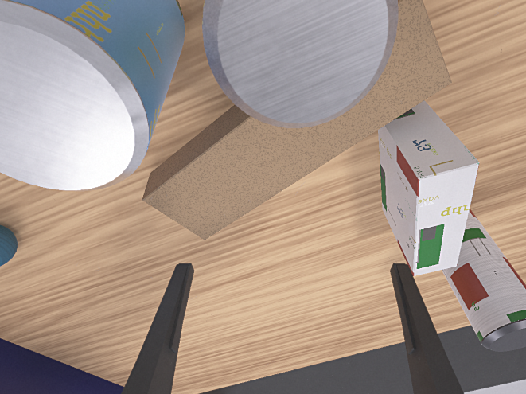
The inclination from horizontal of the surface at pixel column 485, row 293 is 90°.
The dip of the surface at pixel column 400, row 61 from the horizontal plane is 0°.
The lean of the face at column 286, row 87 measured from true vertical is 90°.
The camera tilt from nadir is 42°.
